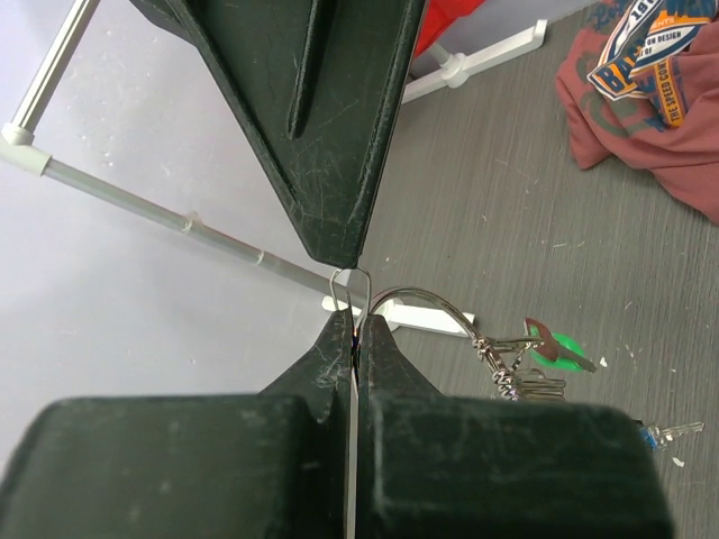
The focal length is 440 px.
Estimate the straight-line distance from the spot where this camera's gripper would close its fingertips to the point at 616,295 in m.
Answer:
0.42

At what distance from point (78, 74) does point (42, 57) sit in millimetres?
44

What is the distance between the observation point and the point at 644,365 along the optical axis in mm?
424

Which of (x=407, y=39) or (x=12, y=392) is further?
(x=12, y=392)

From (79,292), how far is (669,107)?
778 millimetres

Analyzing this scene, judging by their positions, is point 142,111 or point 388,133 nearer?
point 388,133

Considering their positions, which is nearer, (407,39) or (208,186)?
(407,39)

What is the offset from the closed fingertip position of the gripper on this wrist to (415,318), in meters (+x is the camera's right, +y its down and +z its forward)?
(0.086, 0.053, 0.515)

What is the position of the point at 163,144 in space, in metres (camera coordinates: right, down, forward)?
(-0.318, -0.206, 0.707)

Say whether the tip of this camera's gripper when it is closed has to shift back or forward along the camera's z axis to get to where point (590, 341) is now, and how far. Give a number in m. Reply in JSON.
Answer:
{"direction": "forward", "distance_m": 0.323}

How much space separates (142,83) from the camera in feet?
2.25

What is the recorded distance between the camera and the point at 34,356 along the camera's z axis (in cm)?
61.4

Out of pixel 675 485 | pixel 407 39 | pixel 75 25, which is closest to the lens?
pixel 407 39

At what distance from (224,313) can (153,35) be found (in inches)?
18.37

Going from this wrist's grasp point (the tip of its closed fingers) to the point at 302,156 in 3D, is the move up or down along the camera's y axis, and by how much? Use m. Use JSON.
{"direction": "up", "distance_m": 0.046}

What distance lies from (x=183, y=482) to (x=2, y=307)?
2.419ft

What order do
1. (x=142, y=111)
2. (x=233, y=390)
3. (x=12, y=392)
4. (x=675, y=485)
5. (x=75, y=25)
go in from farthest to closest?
(x=233, y=390)
(x=142, y=111)
(x=12, y=392)
(x=75, y=25)
(x=675, y=485)

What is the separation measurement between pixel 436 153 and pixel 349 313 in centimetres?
71.0

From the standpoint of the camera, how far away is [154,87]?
2.287 ft

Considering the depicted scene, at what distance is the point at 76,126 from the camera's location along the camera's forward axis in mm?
638

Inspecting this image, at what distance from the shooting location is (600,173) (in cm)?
53.1

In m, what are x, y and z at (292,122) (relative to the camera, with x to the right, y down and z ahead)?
(-0.016, -0.036, 0.108)

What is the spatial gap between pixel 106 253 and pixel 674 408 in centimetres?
73.9

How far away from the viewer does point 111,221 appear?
66.6 cm

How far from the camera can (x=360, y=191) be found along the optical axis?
0.11 m

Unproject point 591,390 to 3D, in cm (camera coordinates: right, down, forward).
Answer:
(24.2, 12.4, 45.5)

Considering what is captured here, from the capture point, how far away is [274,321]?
0.82 meters
